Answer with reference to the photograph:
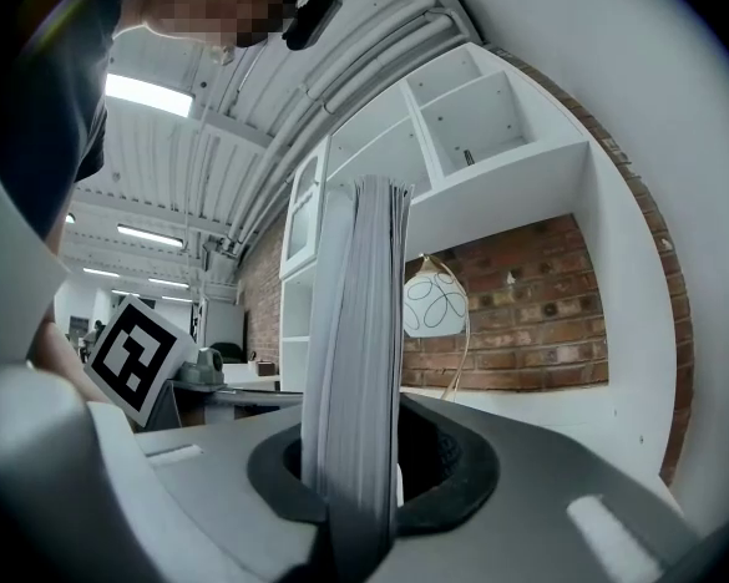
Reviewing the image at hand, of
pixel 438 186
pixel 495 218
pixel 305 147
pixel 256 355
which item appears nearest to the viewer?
pixel 438 186

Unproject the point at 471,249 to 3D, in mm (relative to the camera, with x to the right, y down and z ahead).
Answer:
(341, -137, 544)

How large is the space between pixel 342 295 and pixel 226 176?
2.964 meters

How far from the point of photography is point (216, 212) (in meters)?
2.520

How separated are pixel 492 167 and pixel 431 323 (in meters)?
0.291

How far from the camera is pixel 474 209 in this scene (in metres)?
0.360

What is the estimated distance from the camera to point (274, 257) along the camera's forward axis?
1947 millimetres

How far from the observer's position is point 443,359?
21.78 inches

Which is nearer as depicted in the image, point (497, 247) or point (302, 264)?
point (497, 247)

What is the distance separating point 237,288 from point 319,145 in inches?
126.44

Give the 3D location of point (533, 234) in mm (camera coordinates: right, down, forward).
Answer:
(479, -167, 410)

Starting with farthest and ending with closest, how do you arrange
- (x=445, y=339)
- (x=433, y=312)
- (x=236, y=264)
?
1. (x=236, y=264)
2. (x=445, y=339)
3. (x=433, y=312)

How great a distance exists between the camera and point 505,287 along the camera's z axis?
45.6 centimetres

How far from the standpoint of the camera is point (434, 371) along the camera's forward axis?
565 millimetres

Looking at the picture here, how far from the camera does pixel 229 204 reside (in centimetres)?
243.6

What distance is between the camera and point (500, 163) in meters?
0.242

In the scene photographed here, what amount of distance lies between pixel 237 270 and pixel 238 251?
3.419 ft

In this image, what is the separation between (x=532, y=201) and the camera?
0.300 m

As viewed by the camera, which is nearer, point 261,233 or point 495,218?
point 495,218

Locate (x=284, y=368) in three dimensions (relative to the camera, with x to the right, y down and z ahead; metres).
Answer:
(-0.315, 0.297, 0.682)

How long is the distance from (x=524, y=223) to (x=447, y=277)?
12.51 inches

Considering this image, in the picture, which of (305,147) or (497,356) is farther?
(305,147)

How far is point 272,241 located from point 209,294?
1.847 m
